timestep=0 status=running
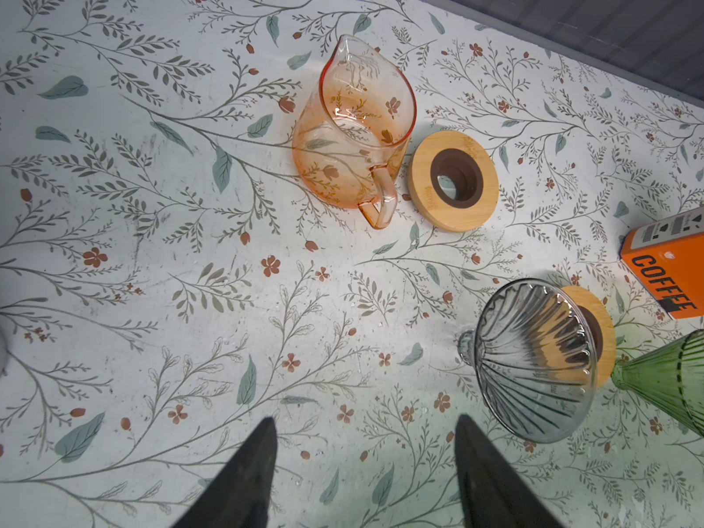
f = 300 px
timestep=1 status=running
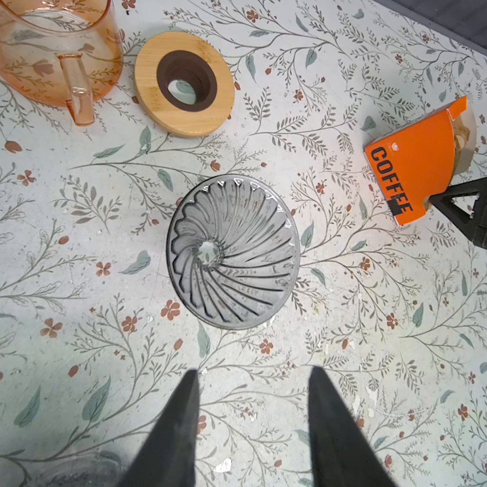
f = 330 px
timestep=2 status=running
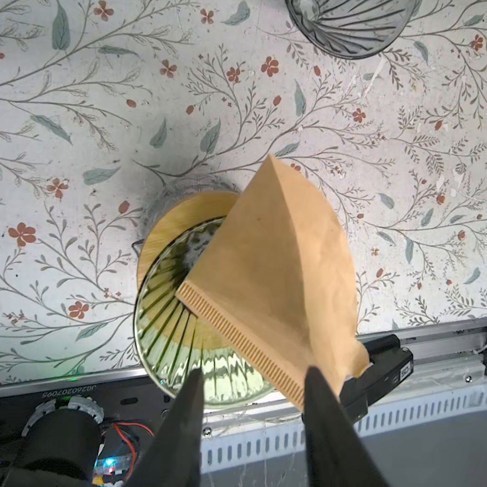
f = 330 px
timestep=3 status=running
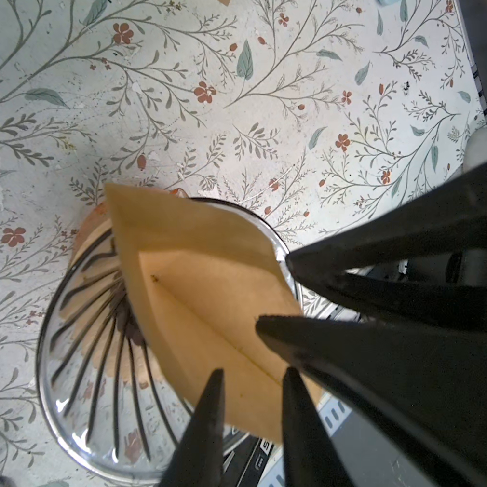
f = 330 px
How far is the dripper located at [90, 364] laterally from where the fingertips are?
Left 6.6cm
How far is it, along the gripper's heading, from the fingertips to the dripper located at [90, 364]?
3.1cm
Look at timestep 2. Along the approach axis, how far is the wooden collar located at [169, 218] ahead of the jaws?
11.2cm
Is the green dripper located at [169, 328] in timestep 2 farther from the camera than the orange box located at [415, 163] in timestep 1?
No
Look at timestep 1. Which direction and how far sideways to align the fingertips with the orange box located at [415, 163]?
Right 20.2cm
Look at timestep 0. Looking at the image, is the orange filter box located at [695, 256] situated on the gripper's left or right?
Right
